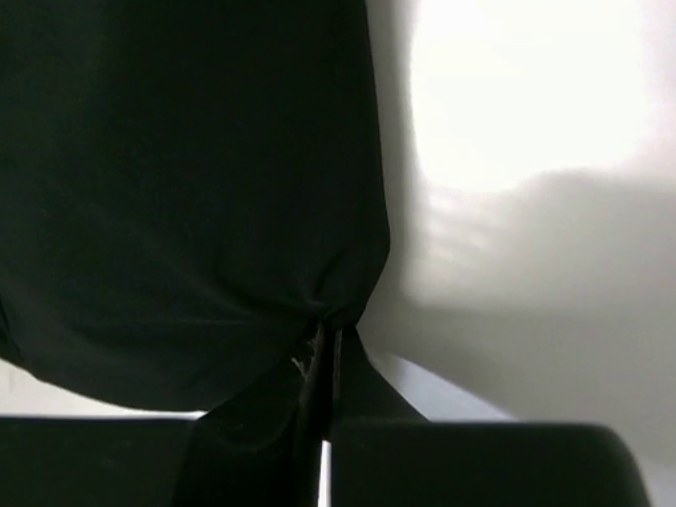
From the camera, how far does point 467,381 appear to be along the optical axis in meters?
0.137

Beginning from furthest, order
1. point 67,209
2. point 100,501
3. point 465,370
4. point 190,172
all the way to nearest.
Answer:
1. point 67,209
2. point 190,172
3. point 465,370
4. point 100,501

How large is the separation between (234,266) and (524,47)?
3.83 inches

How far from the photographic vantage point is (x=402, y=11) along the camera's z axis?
0.121 metres

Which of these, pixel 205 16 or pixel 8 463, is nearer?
pixel 8 463

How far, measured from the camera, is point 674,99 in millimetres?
98

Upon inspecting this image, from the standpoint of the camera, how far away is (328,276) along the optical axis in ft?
0.477

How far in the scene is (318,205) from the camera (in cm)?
14.3

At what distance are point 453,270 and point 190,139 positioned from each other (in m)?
0.085

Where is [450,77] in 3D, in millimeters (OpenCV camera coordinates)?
(26, -40, 119)

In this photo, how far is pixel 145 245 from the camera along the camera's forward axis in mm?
169

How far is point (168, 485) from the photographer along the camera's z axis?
3.2 centimetres

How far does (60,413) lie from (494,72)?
25.5 centimetres

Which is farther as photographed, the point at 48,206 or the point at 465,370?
the point at 48,206

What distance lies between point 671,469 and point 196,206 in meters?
0.141

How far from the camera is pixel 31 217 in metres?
0.194

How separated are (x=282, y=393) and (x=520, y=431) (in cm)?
6.3

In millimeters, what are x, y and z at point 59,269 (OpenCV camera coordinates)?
(-101, 6, 191)

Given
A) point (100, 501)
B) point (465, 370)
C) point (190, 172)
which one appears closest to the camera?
point (100, 501)

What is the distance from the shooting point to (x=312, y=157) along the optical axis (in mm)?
141

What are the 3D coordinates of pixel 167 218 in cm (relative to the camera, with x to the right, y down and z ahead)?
(-5.3, -1.1, 16.3)

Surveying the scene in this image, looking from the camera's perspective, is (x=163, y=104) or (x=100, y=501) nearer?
(x=100, y=501)

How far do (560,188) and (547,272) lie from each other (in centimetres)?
2.0
